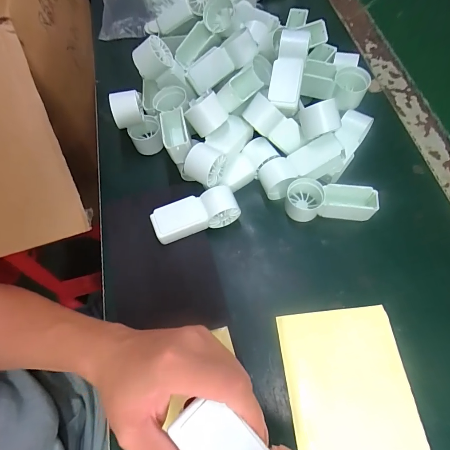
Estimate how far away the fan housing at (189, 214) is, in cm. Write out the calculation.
Edge pixels: (154, 230), (236, 199)
Physical size ≈ 9.8 cm
Size in the image = √((236 − 154)² + (230 − 199)²) = 88 px
Focal length ≈ 300 px
Distance = focal length × physical size / size in the image = 300 × 9.8 / 88 = 33.4 cm
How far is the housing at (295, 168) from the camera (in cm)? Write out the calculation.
Edge pixels: (262, 187), (343, 148)
Physical size ≈ 10.2 cm
Size in the image = √((343 − 262)² + (187 − 148)²) = 90 px
Distance = focal length × physical size / size in the image = 300 × 10.2 / 90 = 34.0 cm
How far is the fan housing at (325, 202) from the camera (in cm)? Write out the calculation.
Edge pixels: (285, 200), (379, 200)
Physical size ≈ 10.5 cm
Size in the image = 379 − 285 = 94 px
Distance = focal length × physical size / size in the image = 300 × 10.5 / 94 = 33.5 cm
